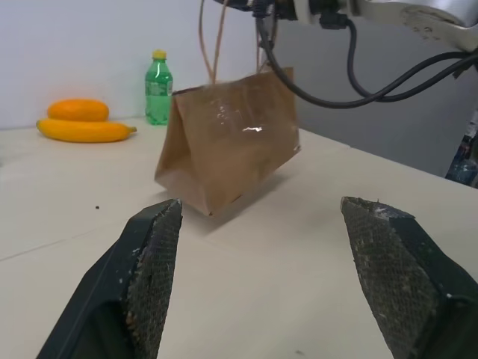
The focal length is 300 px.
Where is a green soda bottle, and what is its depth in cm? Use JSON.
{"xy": [157, 87], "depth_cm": 65.0}
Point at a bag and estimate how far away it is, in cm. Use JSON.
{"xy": [228, 142], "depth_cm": 32.9}
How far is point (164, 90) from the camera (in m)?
0.658
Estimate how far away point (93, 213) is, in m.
0.341
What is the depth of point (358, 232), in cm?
9.0
